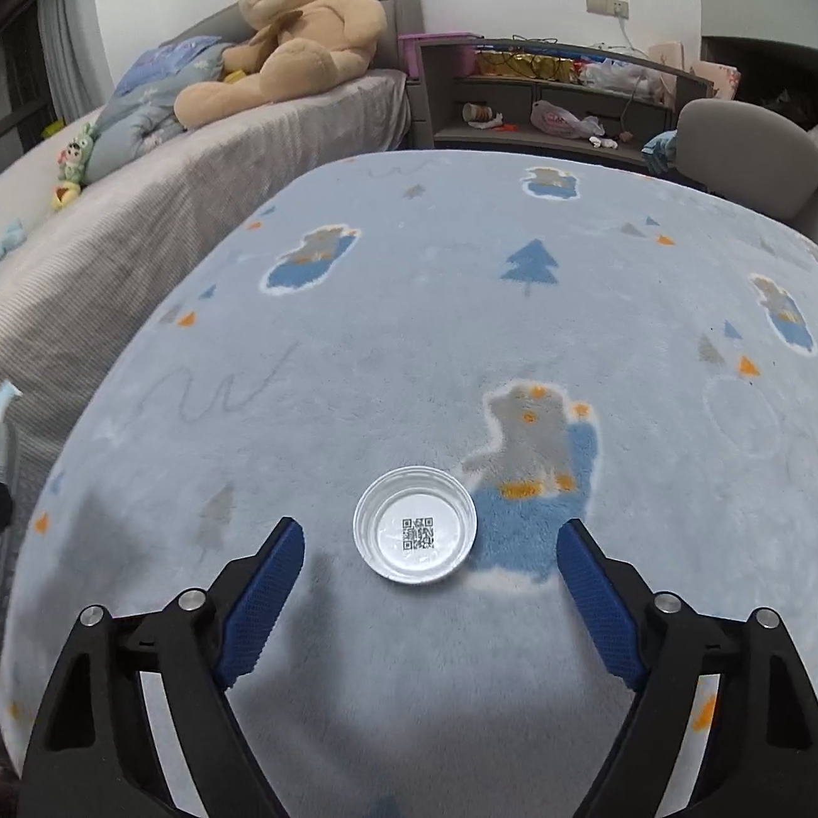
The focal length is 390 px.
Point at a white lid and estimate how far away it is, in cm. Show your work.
Location: (416, 518)
Edges: (353, 525), (476, 525)
Apparent size = 476 - 353 = 123 px
Real size ≈ 4.2 cm
Depth = focal length × real size / apparent size = 390 × 4.2 / 123 = 13.3 cm
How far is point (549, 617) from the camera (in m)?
0.109
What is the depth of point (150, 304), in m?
0.429
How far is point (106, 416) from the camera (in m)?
0.178
